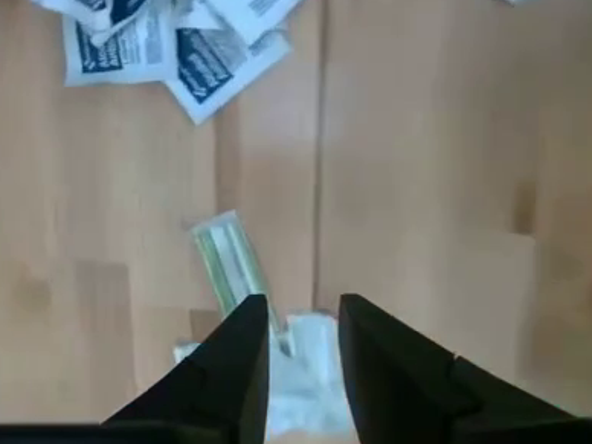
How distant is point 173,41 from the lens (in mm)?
198

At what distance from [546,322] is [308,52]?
5.76 inches

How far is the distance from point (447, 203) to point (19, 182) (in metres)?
0.195

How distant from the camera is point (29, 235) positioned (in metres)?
0.235

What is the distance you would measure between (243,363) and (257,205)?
145 millimetres

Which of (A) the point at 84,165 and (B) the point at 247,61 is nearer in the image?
(B) the point at 247,61

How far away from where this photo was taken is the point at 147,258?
0.228m

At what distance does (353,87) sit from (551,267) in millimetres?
107

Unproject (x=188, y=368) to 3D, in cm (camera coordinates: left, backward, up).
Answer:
(1.6, -7.2, -2.1)

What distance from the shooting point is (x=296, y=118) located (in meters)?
0.206

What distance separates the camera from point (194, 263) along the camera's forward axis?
225mm

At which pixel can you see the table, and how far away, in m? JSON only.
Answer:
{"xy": [11, 240], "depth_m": 0.237}

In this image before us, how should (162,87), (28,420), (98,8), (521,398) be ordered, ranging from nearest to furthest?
(521,398) → (98,8) → (162,87) → (28,420)

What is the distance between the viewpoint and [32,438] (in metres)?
0.034

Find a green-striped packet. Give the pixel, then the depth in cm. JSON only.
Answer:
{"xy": [229, 267], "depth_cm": 21.9}

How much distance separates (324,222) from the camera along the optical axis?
0.699 feet

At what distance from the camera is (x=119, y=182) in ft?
0.731

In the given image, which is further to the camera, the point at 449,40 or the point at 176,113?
the point at 176,113

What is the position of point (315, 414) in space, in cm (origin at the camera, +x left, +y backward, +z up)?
(-0.8, -22.4, -8.7)
